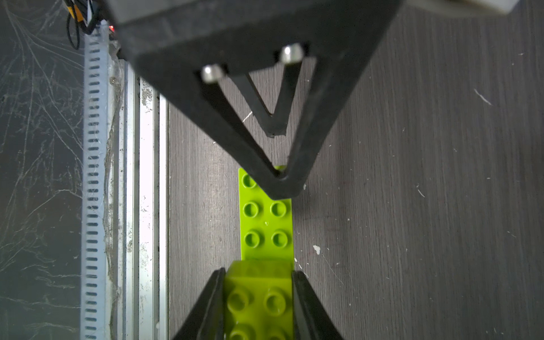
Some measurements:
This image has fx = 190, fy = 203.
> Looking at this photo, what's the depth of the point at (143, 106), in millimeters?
268 mm.
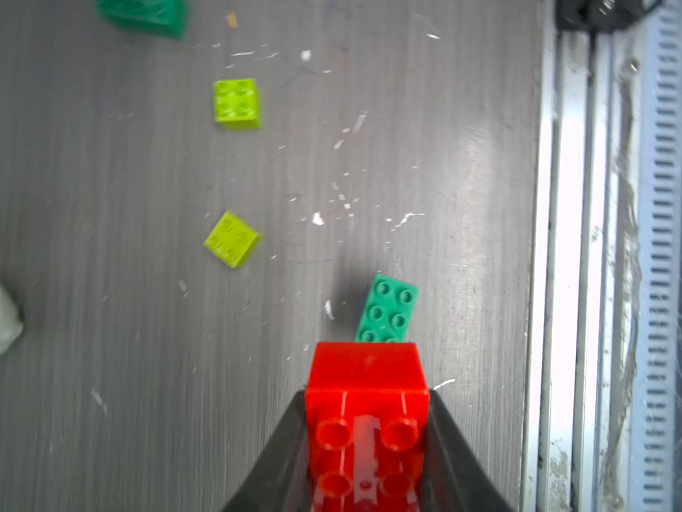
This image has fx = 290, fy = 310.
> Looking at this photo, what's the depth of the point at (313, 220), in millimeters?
255 mm.
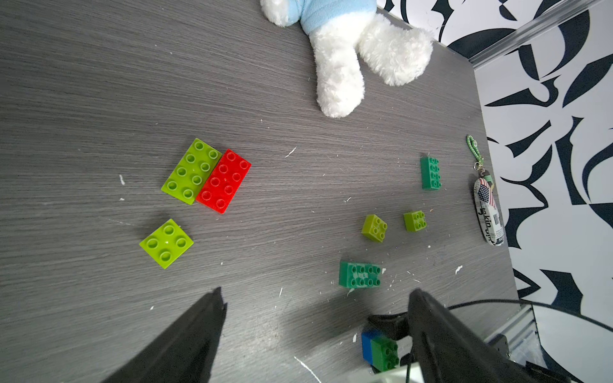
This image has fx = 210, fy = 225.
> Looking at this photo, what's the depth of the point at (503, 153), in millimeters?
687 mm.
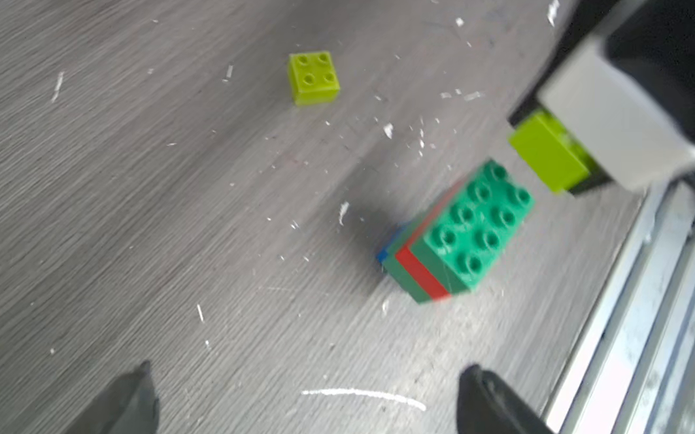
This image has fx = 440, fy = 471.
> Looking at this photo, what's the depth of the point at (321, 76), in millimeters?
312 mm.
